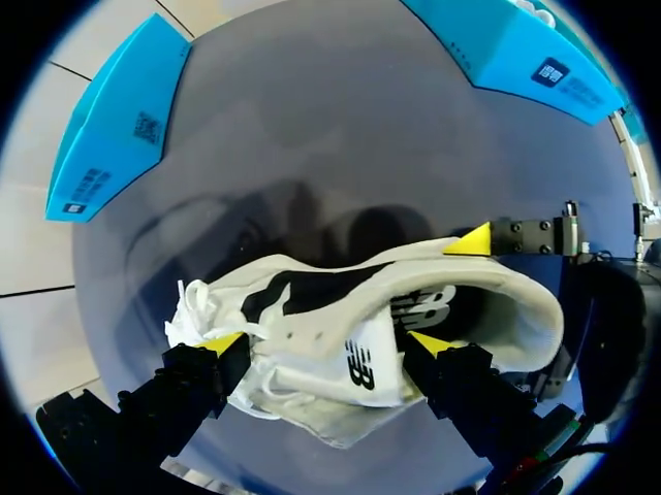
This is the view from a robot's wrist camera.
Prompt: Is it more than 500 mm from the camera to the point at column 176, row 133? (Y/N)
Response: N

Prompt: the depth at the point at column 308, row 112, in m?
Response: Around 0.185 m.

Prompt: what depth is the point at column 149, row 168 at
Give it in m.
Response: Looks like 0.218 m.

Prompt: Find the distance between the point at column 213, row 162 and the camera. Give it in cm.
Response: The camera is 20.1 cm from the point at column 213, row 162.

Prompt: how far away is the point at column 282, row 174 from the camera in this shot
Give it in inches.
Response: It's about 7.4 in away.

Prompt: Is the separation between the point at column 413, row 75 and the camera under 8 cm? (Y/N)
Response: N

